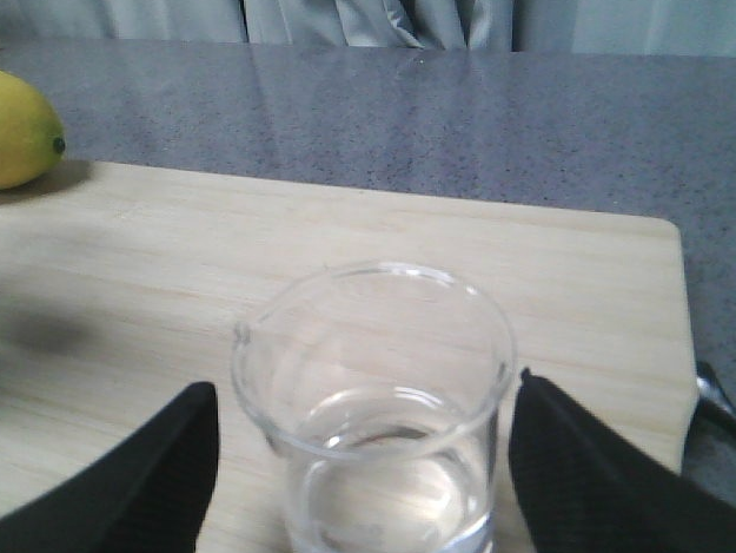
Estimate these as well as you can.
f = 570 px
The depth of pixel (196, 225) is 0.266 m.
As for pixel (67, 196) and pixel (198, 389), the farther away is pixel (67, 196).
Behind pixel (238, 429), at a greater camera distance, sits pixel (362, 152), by 0.201 m.
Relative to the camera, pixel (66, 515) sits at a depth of 0.070 m.
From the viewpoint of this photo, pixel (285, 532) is 0.138 m away.
